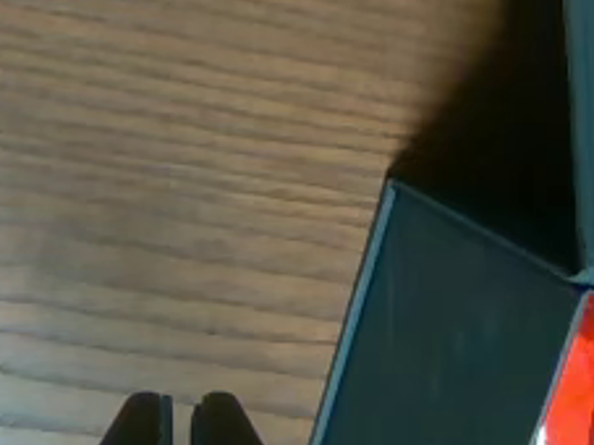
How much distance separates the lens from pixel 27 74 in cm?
21.1

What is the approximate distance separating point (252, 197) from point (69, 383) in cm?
7.7

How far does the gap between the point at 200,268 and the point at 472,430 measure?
0.086 metres

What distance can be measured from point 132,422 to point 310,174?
17.8cm

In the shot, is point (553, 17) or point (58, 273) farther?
point (553, 17)

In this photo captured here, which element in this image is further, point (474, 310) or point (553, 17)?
point (553, 17)

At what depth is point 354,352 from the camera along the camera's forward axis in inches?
11.06

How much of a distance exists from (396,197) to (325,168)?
25 mm

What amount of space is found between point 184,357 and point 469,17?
0.443 ft

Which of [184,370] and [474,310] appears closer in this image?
[474,310]

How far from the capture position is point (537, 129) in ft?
0.951

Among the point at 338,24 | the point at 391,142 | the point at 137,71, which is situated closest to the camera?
the point at 137,71

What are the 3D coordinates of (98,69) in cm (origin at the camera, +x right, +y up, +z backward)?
(-5.3, 4.1, -21.9)

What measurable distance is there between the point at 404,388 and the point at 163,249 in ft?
0.261

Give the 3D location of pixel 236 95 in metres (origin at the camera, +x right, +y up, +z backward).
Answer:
(-0.017, 0.036, -0.239)

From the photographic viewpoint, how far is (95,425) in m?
0.258

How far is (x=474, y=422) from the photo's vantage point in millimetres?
230

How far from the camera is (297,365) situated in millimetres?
282

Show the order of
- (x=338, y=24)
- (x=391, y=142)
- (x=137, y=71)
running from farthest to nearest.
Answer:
1. (x=391, y=142)
2. (x=338, y=24)
3. (x=137, y=71)

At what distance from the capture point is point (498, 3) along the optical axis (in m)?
0.266

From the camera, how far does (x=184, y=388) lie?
267 millimetres

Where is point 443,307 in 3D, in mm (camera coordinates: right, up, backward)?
(39, -23, -244)

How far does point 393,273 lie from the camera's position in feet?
0.875
